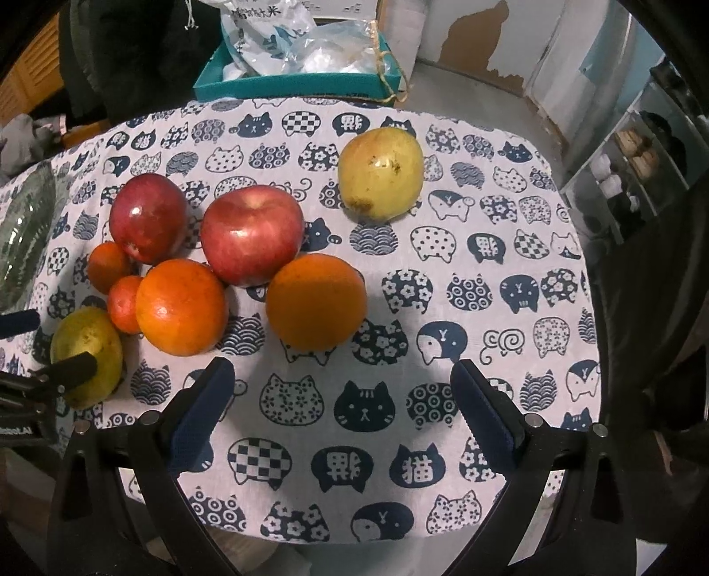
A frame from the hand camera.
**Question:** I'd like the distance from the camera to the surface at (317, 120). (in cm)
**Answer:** 25.1

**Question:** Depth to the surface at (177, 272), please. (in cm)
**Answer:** 14.8

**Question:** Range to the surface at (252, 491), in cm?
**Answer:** 12.7

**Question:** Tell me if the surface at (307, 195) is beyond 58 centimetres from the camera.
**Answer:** No.

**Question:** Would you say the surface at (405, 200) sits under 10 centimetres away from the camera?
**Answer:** No.

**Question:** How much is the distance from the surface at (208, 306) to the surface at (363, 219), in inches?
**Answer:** 5.7

